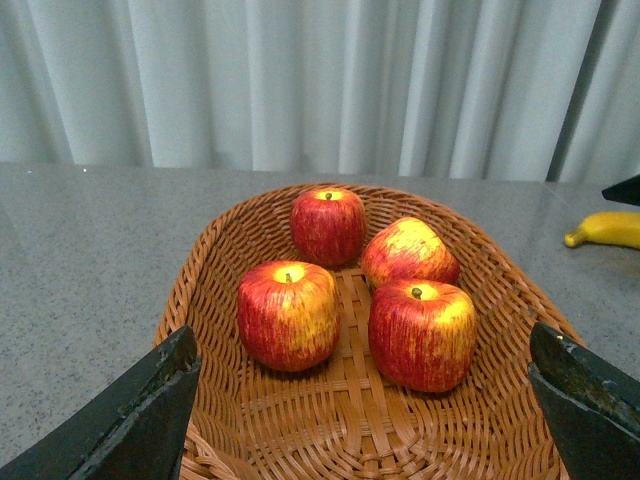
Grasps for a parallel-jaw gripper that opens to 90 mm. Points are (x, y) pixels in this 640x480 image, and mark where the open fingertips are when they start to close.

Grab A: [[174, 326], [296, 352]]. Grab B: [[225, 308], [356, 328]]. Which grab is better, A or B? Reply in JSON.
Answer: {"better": "B", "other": "slips"}

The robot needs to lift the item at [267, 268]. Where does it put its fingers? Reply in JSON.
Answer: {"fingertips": [[220, 319], [356, 314]]}

